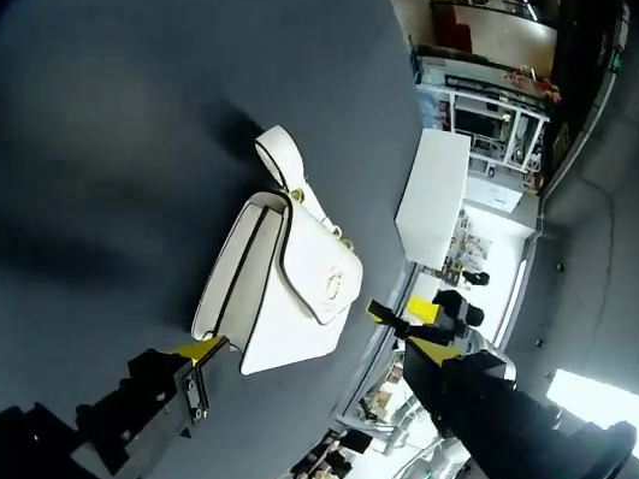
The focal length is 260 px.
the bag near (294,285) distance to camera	19 centimeters
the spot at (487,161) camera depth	369 centimeters
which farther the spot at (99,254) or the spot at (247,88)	the spot at (247,88)
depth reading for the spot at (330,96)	26 centimeters
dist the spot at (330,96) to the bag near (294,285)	21 centimeters
